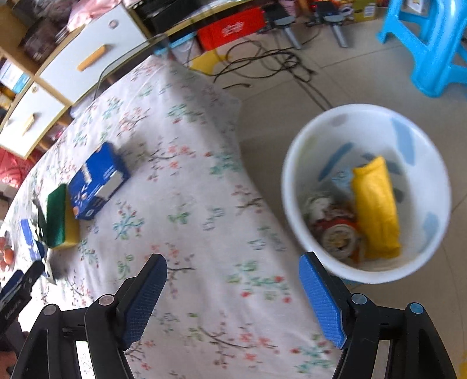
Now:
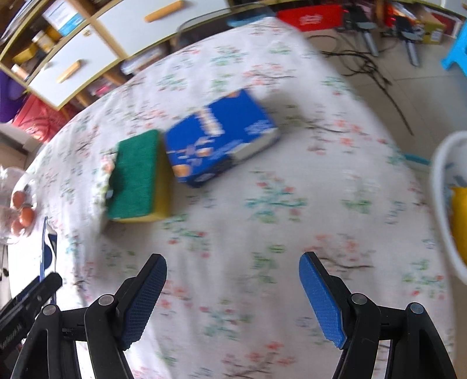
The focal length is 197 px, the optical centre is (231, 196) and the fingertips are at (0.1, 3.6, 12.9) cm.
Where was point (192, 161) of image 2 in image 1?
[78, 204]
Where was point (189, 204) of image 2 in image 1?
[88, 232]
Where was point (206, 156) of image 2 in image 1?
[85, 199]
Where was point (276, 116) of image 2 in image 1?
[131, 156]
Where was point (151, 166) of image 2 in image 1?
[62, 210]
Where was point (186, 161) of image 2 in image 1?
[77, 204]
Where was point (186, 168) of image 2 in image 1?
[76, 208]
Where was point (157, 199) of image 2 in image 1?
[66, 231]
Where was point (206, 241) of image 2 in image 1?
[96, 256]
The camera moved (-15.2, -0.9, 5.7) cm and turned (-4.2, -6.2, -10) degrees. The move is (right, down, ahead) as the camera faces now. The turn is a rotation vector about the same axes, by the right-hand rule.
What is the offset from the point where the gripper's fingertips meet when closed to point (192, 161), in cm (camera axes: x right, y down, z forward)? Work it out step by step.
Same point in image 1: (78, 204)
Lens distortion: too large to triangulate
Estimated depth ≈ 17.5 cm
Right of the camera = (x - centre x) × depth / focal length = (192 - 231) × 17.5 / 197 = -3.5 cm
Down from the camera = (y - centre y) × depth / focal length = (161 - 196) × 17.5 / 197 = -3.1 cm
From the fingertips = (right, down, depth) - fingertips = (-3.5, -3.1, 17.5) - (0.1, 3.6, 12.9) = (-3.6, -6.7, 4.6) cm
Between the fingers? no
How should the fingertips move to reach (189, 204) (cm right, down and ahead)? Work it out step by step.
Same point in image 1: (88, 232)
Lens distortion: too large to triangulate
Estimated depth ≈ 20.8 cm
Right of the camera = (x - centre x) × depth / focal length = (189 - 231) × 20.8 / 197 = -4.4 cm
Down from the camera = (y - centre y) × depth / focal length = (204 - 196) × 20.8 / 197 = 0.8 cm
From the fingertips = (right, down, depth) - fingertips = (-4.4, 0.8, 20.8) - (0.1, 3.6, 12.9) = (-4.5, -2.8, 7.9) cm
Between the fingers? no
